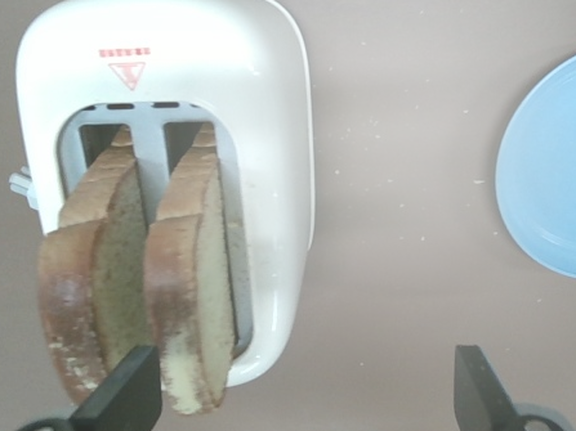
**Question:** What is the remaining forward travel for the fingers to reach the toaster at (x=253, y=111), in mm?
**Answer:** 77 mm

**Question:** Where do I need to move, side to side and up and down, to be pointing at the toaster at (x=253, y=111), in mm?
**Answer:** left 31 mm; up 82 mm

